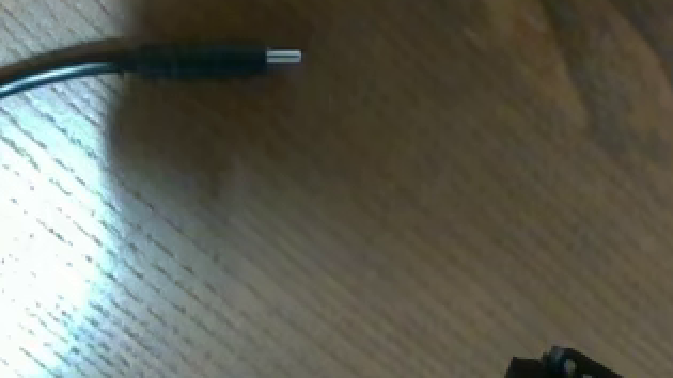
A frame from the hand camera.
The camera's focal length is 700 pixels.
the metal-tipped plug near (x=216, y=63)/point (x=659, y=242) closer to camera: The metal-tipped plug near (x=216, y=63).
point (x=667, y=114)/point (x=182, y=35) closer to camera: Point (x=182, y=35).
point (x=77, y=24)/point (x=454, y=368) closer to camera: Point (x=77, y=24).
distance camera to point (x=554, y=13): 148 millimetres.
